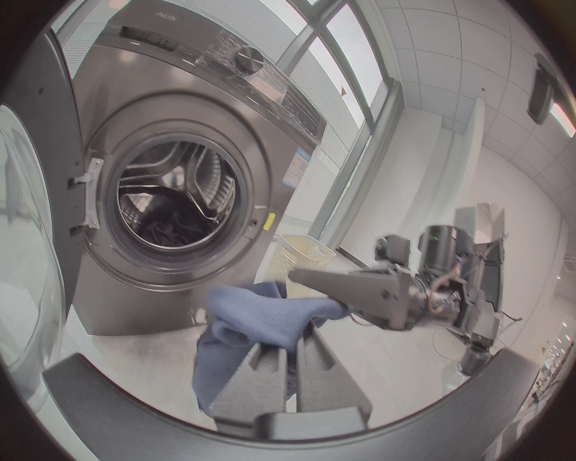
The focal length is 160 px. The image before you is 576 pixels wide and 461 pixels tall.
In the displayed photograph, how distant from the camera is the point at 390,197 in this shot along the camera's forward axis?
2112 mm

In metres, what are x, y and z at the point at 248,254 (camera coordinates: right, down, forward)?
(-0.123, 0.079, 0.481)

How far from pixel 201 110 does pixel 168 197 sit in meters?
0.39

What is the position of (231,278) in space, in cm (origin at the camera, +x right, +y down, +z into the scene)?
(-18.4, 15.6, 47.9)

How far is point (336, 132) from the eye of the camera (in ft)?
5.18

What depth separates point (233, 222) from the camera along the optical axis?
1.347 ft

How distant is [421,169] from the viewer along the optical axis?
1.82 meters

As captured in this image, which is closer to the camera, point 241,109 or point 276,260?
point 241,109

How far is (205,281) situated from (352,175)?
215.1 centimetres

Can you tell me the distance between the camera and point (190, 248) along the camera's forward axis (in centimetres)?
40.3

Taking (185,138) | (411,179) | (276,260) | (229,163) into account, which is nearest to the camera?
(185,138)

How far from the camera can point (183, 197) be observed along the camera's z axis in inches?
20.35

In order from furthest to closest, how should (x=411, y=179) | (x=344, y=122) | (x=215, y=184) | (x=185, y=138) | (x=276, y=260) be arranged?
(x=411, y=179), (x=344, y=122), (x=276, y=260), (x=215, y=184), (x=185, y=138)

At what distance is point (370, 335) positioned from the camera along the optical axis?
2.813ft

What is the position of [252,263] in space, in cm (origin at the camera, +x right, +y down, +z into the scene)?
(-12.0, 11.3, 51.4)

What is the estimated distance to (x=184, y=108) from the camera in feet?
0.66

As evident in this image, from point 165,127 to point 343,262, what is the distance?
7.538 ft

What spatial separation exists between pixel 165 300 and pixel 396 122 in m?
3.25

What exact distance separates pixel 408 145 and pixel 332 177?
4.784 ft

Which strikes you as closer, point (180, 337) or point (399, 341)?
point (180, 337)

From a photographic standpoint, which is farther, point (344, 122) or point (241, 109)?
point (344, 122)

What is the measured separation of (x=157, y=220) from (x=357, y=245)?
8.281ft

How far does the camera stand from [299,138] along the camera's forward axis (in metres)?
0.38
